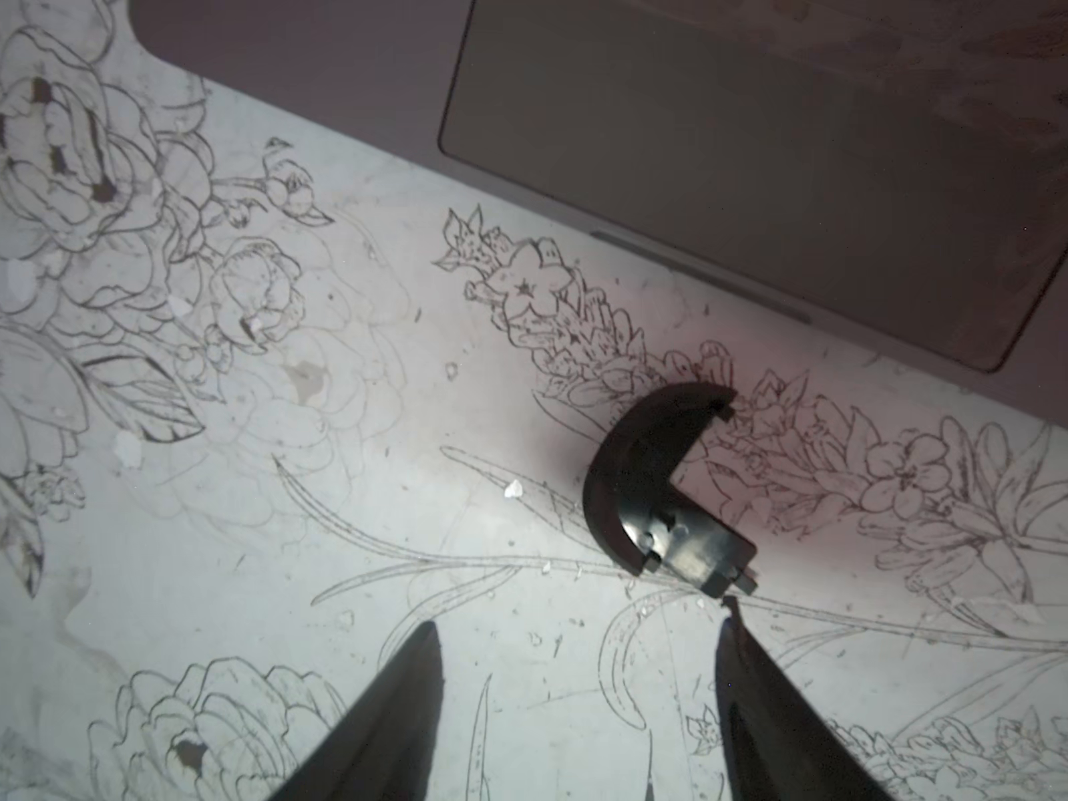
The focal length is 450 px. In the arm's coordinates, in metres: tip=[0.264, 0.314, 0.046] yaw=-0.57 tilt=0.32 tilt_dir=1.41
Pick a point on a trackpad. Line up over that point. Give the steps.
Trackpad: at (781, 138)
Spot straight below the gripper: (597, 554)
Offset right in the image: about 0.040 m
Offset up in the image: about 0.101 m
Image right, in the arm's axes = (cos(yaw), sin(yaw)) = (cos(-0.57), sin(-0.57)) = (0.842, -0.540)
Image up, in the arm's axes = (-sin(yaw), cos(yaw)) = (0.540, 0.842)
Move = offset right * image right + offset up * image up = 0.040 * (0.842, -0.540) + 0.101 * (0.540, 0.842) = (0.088, 0.063) m
New position = tip + move = (0.264, 0.314) + (0.088, 0.063) = (0.352, 0.377) m
Distance to move = sqrt(0.088^2 + 0.063^2) = 0.108 m
Already lined up (within 0.02 m)? 0.108 >= 0.02, so no
